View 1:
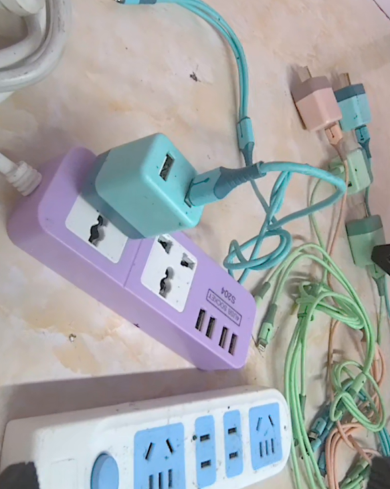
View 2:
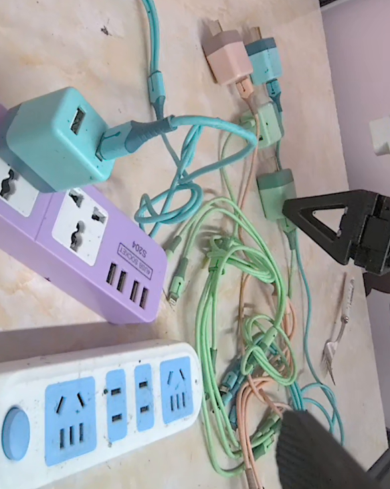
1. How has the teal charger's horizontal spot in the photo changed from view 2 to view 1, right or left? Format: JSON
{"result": "right"}
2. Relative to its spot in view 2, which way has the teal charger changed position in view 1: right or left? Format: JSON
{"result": "right"}
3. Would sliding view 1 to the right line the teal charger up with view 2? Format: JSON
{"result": "no"}
